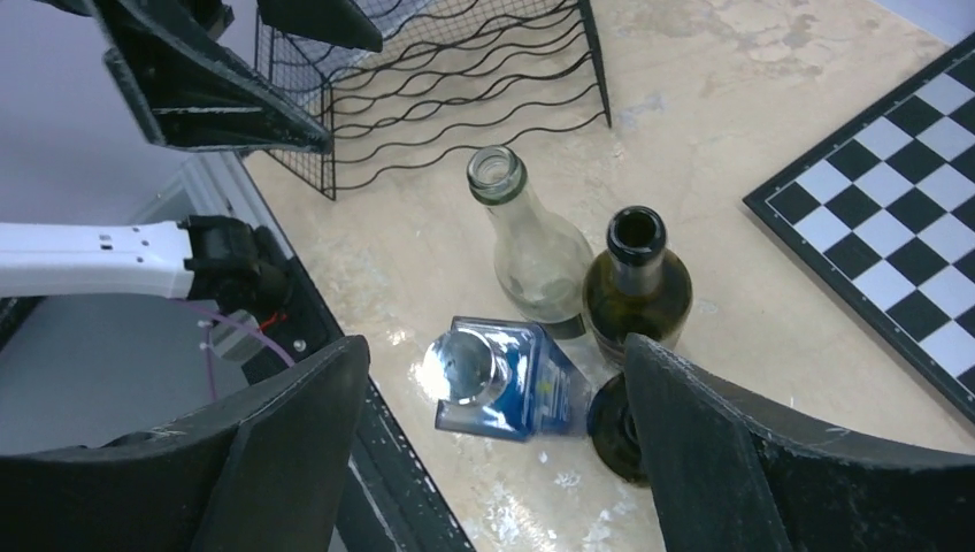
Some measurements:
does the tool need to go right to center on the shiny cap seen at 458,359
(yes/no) No.
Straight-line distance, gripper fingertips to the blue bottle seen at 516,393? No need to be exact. The gap is 9 centimetres.
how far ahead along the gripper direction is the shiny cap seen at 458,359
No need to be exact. I'd say 4 centimetres.
